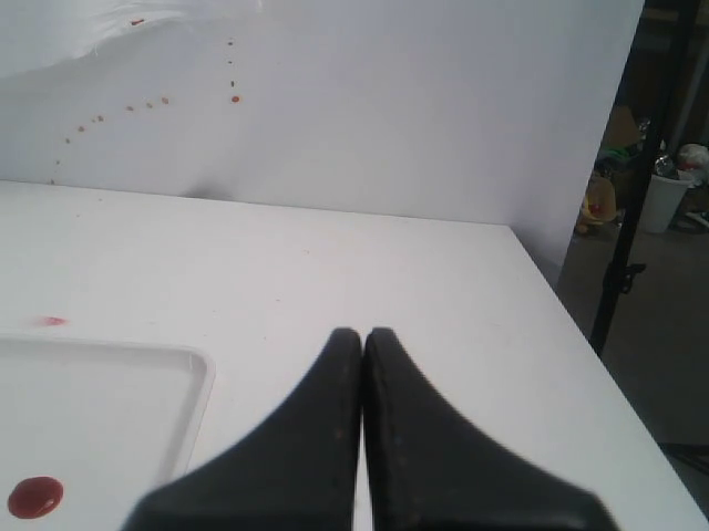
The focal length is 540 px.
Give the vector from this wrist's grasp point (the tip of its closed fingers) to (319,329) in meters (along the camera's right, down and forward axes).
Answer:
(-0.032, 0.043, 0.368)

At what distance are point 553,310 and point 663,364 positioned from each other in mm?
1343

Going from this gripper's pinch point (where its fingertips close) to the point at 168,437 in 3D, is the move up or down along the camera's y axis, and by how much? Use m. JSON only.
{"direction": "down", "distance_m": 0.095}

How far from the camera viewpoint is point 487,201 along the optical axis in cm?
72.0

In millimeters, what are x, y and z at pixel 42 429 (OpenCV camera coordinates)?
(-201, 121, 357)

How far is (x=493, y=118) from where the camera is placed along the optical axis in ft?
2.189

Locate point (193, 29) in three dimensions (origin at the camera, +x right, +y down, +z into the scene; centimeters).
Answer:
(-18.0, -24.2, 62.0)

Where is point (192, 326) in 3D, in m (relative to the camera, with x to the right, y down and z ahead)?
(-0.139, 0.072, 0.473)

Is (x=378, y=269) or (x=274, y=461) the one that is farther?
(x=378, y=269)

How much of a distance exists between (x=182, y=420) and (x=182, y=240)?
27.8cm

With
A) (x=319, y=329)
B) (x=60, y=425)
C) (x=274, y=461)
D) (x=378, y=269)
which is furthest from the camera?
(x=378, y=269)

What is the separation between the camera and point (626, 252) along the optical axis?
74.0 cm

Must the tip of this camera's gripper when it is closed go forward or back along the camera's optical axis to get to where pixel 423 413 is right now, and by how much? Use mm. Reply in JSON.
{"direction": "back", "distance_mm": 39}

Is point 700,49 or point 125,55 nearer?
point 125,55

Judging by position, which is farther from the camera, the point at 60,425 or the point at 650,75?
the point at 650,75

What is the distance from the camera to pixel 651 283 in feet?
6.983

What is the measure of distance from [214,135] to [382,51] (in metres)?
0.230

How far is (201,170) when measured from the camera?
704 mm

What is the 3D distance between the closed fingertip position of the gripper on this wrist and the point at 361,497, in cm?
24.5

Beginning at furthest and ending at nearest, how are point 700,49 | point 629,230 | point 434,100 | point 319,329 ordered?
point 700,49 > point 629,230 > point 434,100 > point 319,329

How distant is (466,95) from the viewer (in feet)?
2.145

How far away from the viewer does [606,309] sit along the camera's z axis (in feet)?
2.538

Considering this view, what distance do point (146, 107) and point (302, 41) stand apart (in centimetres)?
20.6

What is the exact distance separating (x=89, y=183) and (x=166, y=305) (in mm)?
305

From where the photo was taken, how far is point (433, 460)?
0.216 ft

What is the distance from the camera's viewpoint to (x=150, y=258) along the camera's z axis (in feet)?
1.876

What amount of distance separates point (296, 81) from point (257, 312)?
11.66 inches
